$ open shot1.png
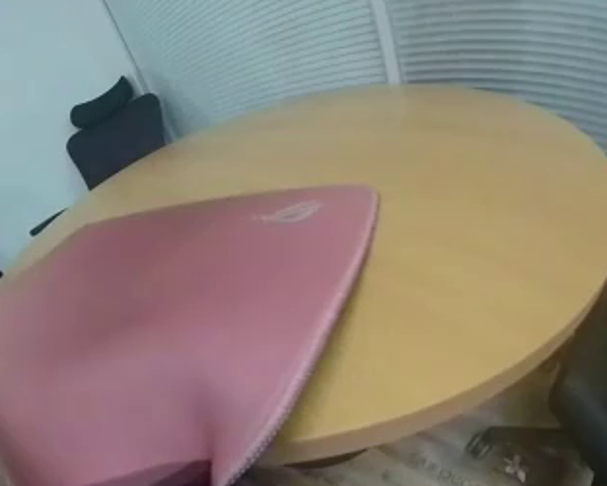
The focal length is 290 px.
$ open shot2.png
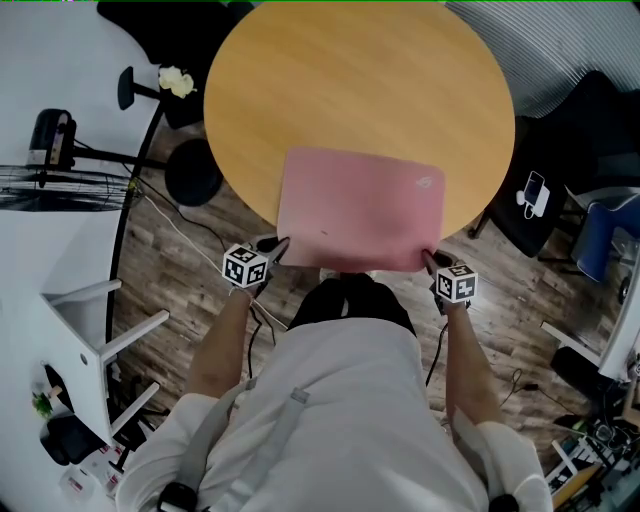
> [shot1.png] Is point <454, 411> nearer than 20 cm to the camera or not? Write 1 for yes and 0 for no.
1
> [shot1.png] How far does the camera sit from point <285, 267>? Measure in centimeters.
15.7
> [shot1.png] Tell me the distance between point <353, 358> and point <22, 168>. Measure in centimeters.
166.6
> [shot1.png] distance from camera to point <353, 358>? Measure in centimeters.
11.9
